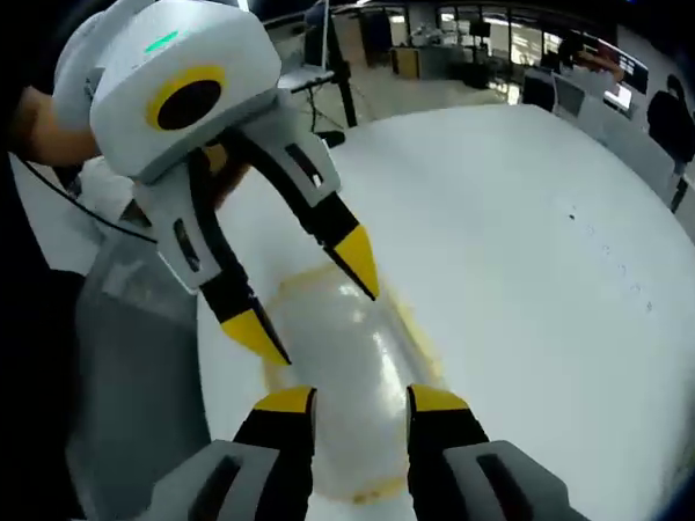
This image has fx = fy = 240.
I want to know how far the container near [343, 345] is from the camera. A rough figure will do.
10 in.
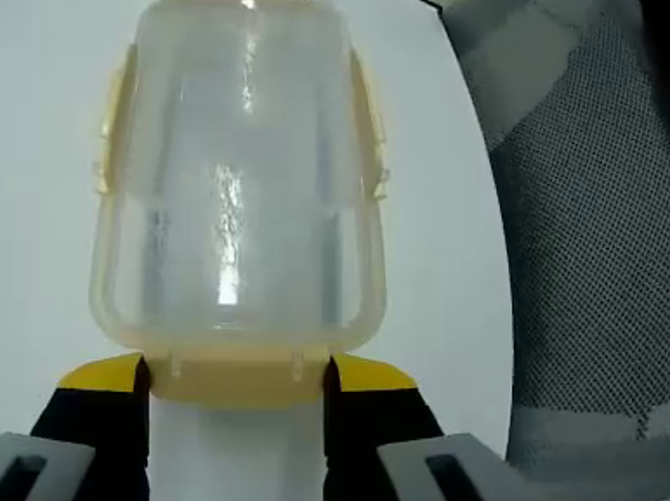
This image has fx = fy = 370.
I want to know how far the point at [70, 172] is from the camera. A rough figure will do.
7 in.
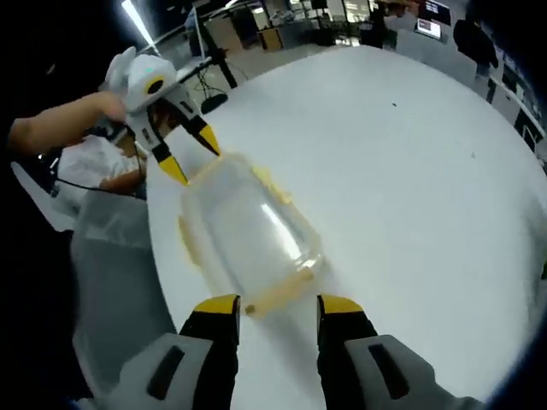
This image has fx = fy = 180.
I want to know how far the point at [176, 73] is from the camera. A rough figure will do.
6 in.
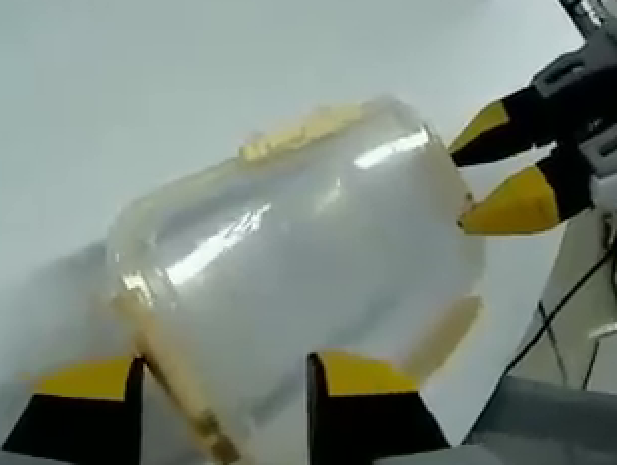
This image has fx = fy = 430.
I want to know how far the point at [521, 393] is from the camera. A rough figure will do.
12 in.
